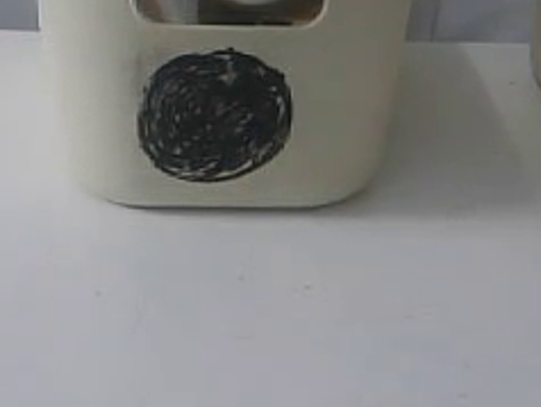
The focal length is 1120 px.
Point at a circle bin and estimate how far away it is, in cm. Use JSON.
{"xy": [187, 110], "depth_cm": 47.8}
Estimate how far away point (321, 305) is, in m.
0.46
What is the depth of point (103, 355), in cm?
42.5
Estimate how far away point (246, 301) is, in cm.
45.9
